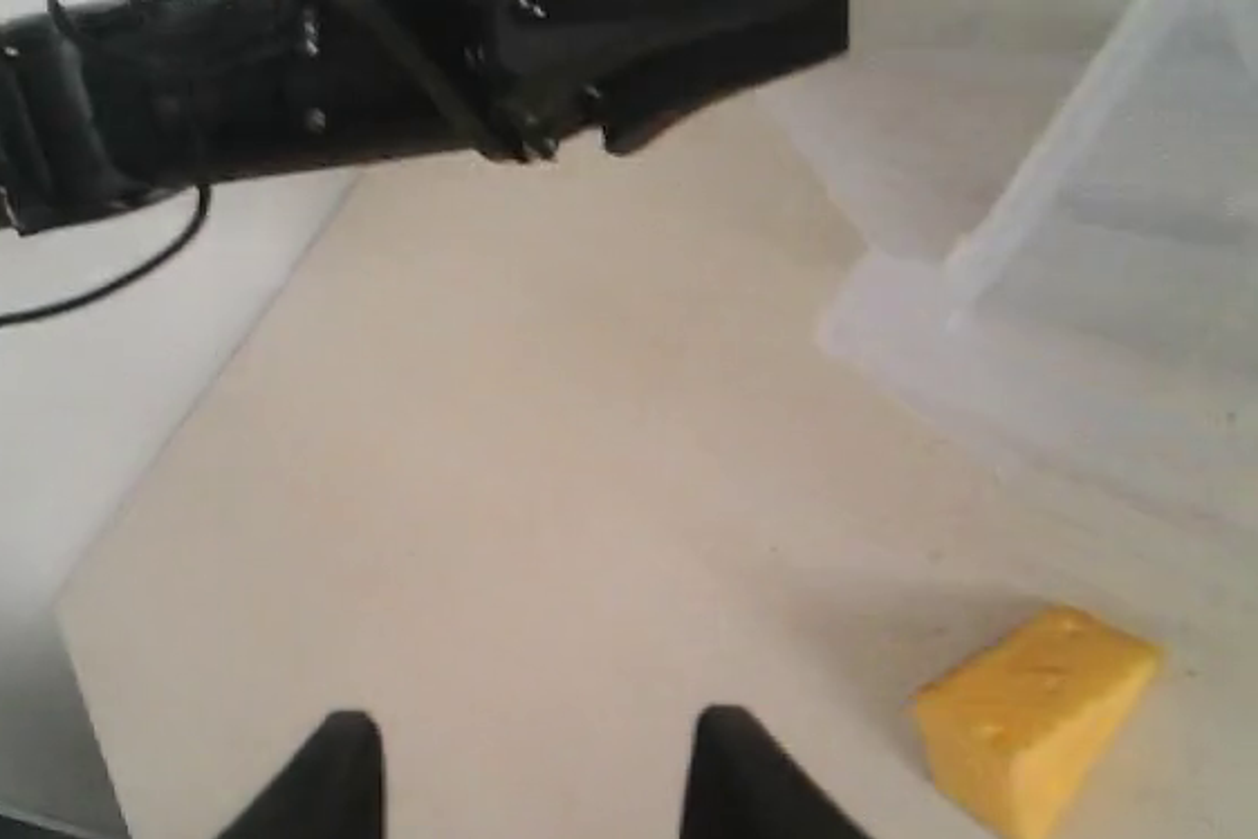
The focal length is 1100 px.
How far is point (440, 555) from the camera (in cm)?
57.8
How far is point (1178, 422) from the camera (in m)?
0.351
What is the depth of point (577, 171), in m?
0.678
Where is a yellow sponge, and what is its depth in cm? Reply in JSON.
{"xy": [1034, 716], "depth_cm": 30.1}
